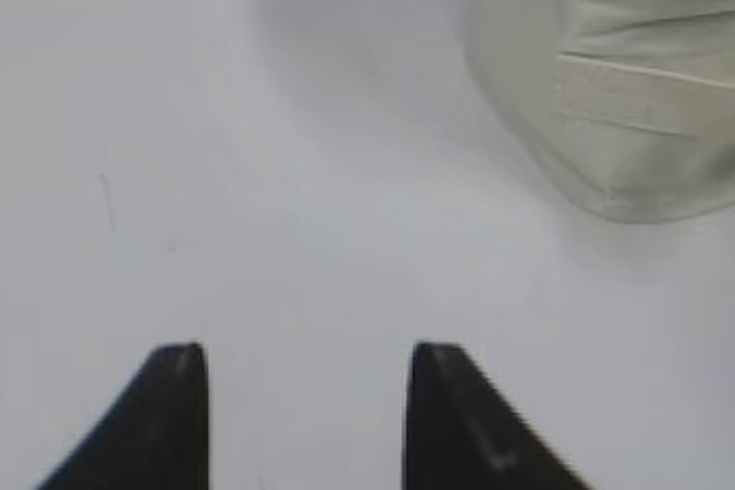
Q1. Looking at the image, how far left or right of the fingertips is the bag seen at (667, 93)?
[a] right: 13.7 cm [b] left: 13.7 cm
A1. a

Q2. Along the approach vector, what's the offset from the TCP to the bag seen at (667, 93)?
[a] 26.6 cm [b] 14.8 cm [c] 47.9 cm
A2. a

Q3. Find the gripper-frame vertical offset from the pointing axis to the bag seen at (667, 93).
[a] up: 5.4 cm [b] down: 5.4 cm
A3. b

